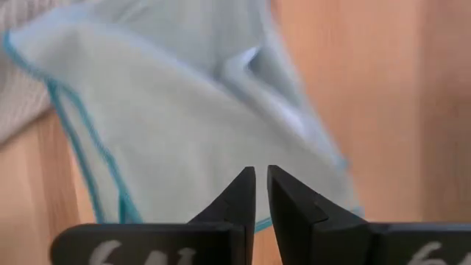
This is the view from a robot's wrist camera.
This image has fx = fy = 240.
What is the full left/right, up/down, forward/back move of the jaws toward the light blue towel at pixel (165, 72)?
left by 6 centimetres, then up by 4 centimetres, then forward by 8 centimetres
